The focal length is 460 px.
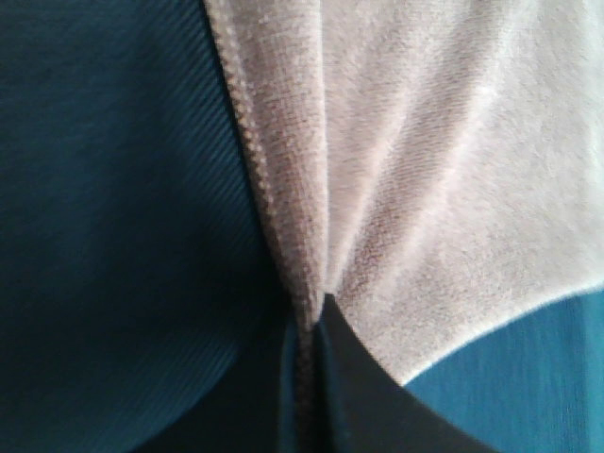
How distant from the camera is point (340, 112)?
12.5 cm

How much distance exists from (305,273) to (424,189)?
49 millimetres

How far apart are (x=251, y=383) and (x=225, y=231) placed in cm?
4.2

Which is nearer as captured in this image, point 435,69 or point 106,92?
point 106,92

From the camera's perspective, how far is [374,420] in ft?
0.218

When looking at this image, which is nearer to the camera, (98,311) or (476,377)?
(98,311)

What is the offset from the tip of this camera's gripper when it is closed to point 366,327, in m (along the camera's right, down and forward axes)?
(0.019, 0.003, 0.012)

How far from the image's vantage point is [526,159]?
0.166 metres

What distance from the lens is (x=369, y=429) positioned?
2.51 inches

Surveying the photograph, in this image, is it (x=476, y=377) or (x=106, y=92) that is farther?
(x=476, y=377)

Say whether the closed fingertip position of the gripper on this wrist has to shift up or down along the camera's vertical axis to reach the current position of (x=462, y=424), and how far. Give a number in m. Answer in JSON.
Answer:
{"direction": "down", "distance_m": 0.043}

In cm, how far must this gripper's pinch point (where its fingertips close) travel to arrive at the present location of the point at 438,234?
5.5

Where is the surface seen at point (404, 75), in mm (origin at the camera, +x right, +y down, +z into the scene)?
(30, -38, 134)

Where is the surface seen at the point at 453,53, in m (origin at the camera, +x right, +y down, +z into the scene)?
(0.047, -0.047, 0.144)

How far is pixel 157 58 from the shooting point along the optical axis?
3.99 inches

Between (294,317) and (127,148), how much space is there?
0.051 metres

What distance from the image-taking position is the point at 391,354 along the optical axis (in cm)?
13.7

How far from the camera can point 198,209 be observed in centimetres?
10.7

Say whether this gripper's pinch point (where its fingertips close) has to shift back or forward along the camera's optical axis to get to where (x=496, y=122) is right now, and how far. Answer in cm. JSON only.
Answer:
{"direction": "forward", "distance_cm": 3.7}

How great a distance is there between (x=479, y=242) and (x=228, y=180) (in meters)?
0.091

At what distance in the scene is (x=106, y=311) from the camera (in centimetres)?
9.9

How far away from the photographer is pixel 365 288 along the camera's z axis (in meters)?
0.132

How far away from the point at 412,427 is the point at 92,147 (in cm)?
7.8

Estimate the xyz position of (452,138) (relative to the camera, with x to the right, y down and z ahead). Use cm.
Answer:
(4.7, -2.1, 14.4)

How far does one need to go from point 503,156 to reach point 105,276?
0.430 feet
